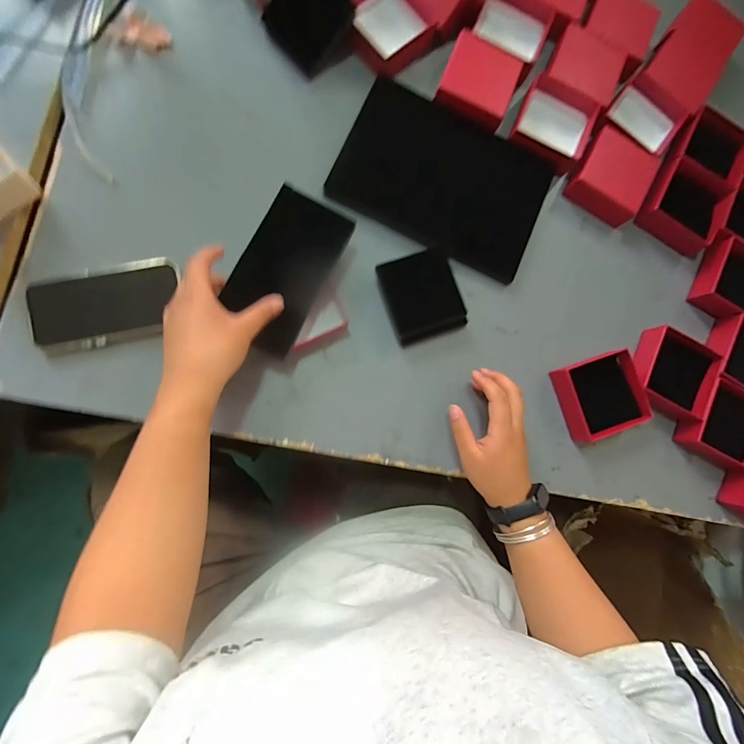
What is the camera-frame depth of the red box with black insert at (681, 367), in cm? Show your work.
Opposite edges: (690, 337), (654, 410)
Actual size across the line of sight ≈ 10.0 cm
Apparent size = √((690 - 654)² + (410 - 337)²) = 81 px
Focal length ≈ 360 px
Depth = focal length × actual size / apparent size = 360 × 10.0 / 81 = 44.4 cm
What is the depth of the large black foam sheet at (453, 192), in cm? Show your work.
Opposite edges: (347, 134), (534, 226)
Actual size across the line of sight ≈ 25.2 cm
Apparent size = √((534 - 347)² + (226 - 134)²) = 208 px
Depth = focal length × actual size / apparent size = 360 × 25.2 / 208 = 43.6 cm
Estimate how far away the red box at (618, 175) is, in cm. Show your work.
Opposite edges: (634, 141), (590, 214)
Actual size across the line of sight ≈ 10.7 cm
Apparent size = √((634 - 590)² + (214 - 141)²) = 85 px
Depth = focal length × actual size / apparent size = 360 × 10.7 / 85 = 45.3 cm
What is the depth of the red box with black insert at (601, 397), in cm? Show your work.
Opposite edges: (562, 413), (641, 385)
Actual size across the line of sight ≈ 10.1 cm
Apparent size = √((641 - 562)² + (413 - 385)²) = 84 px
Depth = focal length × actual size / apparent size = 360 × 10.1 / 84 = 43.3 cm
